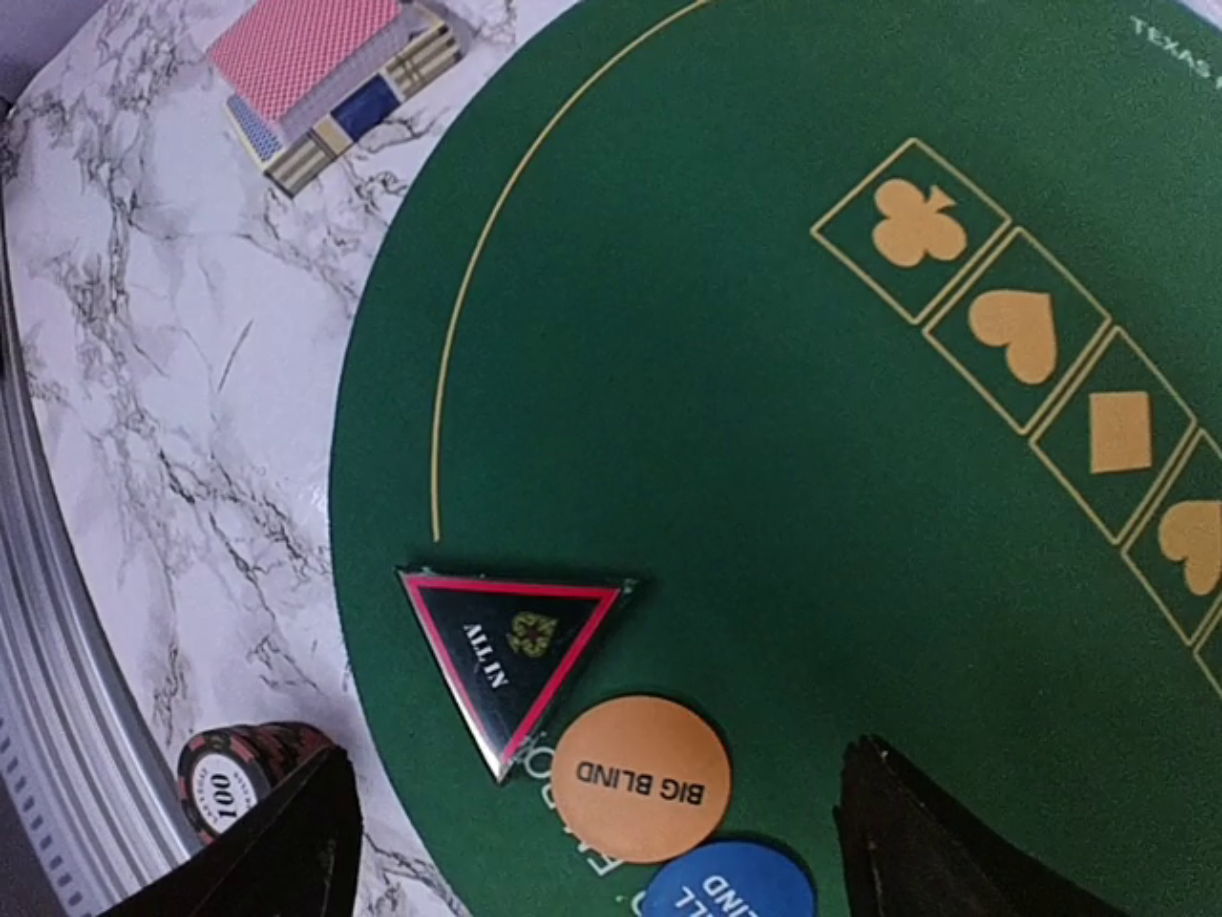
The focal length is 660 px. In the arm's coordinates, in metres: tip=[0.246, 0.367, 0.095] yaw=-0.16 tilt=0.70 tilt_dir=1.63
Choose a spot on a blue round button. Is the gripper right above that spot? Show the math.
Blue round button: at (728, 877)
Going straight down, the gripper lands at: (650, 711)
Gap right in the image: about 0.022 m
Gap up in the image: about -0.050 m
Image right, in the arm's axes = (cos(yaw), sin(yaw)) = (cos(-0.16), sin(-0.16)) = (0.987, -0.159)
Image up, in the arm's axes = (-sin(yaw), cos(yaw)) = (0.159, 0.987)
Move = gap right * image right + gap up * image up = 0.022 * (0.987, -0.159) + (-0.050) * (0.159, 0.987) = (0.014, -0.053) m
Target = tip + move = (0.246, 0.367) + (0.014, -0.053) = (0.260, 0.314) m
Length of the move = sqrt(0.014^2 + (-0.053)^2) = 0.055 m
Lined up (within 0.02 m)? 0.055 >= 0.02, so no
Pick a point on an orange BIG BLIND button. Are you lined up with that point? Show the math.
Orange BIG BLIND button: at (642, 765)
Going straight down, the gripper lands at: (650, 711)
Gap right in the image: about -0.002 m
Gap up in the image: about -0.015 m
Image right, in the arm's axes = (cos(yaw), sin(yaw)) = (cos(-0.16), sin(-0.16)) = (0.987, -0.159)
Image up, in the arm's axes = (-sin(yaw), cos(yaw)) = (0.159, 0.987)
Move = gap right * image right + gap up * image up = -0.002 * (0.987, -0.159) + (-0.015) * (0.159, 0.987) = (-0.004, -0.014) m
Target = tip + move = (0.246, 0.367) + (-0.004, -0.014) = (0.242, 0.353) m
Length of the move = sqrt((-0.004)^2 + (-0.014)^2) = 0.015 m
Lined up (within 0.02 m)? 0.015 < 0.02, so yes
